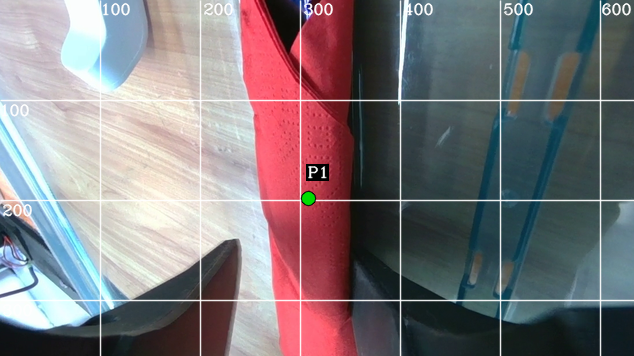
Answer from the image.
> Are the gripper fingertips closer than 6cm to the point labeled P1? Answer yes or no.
Yes.
